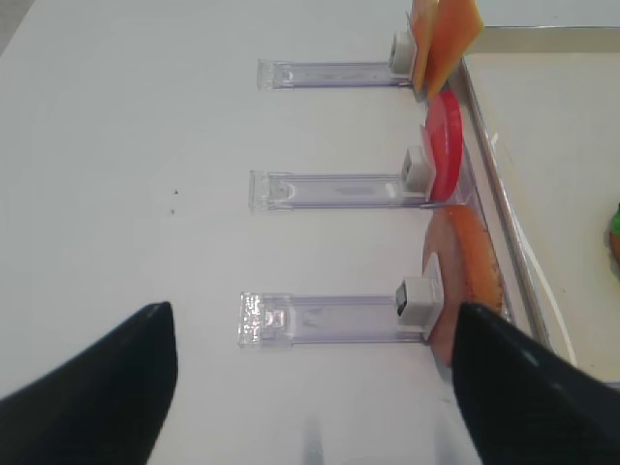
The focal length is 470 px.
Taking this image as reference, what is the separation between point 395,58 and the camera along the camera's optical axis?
46.3cm

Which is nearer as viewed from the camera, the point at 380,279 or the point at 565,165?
the point at 380,279

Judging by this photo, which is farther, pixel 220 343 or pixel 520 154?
pixel 520 154

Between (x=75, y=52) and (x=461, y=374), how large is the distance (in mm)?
530

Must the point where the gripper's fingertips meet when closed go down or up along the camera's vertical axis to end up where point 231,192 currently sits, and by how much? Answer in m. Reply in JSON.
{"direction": "up", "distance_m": 0.043}

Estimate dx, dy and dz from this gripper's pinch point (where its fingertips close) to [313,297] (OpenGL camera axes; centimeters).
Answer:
(0.1, -3.5, -21.9)

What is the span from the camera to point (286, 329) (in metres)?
0.33

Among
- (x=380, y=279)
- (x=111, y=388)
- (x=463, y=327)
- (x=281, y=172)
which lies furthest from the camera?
(x=281, y=172)

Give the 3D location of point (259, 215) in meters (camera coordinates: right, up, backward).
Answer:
(-0.042, -0.004, -0.383)

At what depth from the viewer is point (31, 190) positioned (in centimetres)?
39.8

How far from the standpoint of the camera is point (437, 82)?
44.3 cm

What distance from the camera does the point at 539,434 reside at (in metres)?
0.08

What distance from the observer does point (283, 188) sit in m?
0.40

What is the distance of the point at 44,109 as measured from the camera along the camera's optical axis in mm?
455

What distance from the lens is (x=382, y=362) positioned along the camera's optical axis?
31.3cm

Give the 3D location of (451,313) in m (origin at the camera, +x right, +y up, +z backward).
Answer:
(0.079, -0.057, -0.267)

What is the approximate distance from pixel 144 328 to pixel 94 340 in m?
0.26

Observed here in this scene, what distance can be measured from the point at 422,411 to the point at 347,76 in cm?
32.4

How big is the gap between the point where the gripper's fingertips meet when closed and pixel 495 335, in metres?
0.04

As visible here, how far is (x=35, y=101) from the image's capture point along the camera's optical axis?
0.46 metres

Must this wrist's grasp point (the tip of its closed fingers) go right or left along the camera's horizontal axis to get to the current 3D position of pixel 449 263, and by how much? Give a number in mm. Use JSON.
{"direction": "right", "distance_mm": 78}

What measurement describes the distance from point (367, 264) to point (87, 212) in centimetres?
22.8

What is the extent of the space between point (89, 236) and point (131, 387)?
0.31 m

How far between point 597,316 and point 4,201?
0.46 m

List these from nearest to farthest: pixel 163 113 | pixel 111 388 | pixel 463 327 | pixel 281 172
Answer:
pixel 111 388 → pixel 463 327 → pixel 281 172 → pixel 163 113

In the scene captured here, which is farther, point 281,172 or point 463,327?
point 281,172

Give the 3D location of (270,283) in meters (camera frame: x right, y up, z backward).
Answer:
(-0.030, -0.053, -0.347)
